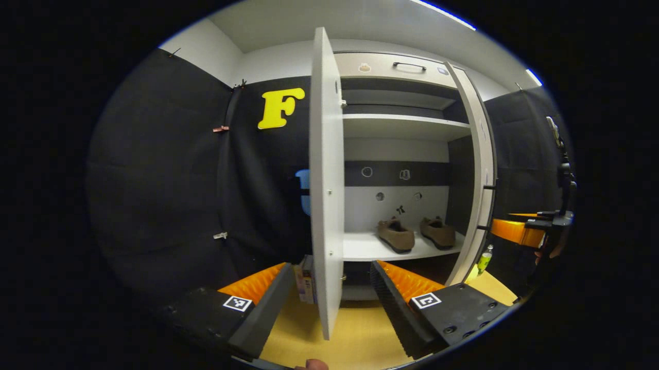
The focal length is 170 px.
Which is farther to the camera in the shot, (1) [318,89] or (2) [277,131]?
(2) [277,131]

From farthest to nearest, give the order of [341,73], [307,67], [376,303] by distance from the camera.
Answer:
[307,67] > [376,303] > [341,73]

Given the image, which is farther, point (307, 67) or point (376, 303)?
point (307, 67)

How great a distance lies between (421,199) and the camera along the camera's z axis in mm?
645

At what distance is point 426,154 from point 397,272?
0.676m

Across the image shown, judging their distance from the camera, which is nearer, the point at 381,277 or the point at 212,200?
the point at 381,277

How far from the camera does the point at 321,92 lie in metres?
0.157

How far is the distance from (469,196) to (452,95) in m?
0.432

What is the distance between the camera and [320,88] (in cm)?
15.7

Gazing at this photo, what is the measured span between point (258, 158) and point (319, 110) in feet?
2.850

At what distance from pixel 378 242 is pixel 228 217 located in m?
0.825

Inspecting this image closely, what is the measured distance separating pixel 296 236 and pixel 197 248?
0.603 metres

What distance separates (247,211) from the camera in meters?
0.906

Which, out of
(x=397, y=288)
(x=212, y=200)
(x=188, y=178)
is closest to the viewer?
(x=397, y=288)

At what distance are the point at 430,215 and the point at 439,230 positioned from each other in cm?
26.7

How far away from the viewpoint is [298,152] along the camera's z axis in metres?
0.928

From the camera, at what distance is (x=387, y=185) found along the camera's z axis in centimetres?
66.0

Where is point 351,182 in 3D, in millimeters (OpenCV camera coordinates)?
(95, -17, 678)

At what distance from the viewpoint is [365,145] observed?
65.6cm

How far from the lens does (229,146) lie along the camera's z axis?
84.3 cm

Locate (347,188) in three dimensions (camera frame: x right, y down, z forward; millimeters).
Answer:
(77, 12, 683)

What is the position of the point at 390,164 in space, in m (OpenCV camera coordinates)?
(0.258, -0.103, 0.650)

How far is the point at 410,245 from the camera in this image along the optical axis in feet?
1.384
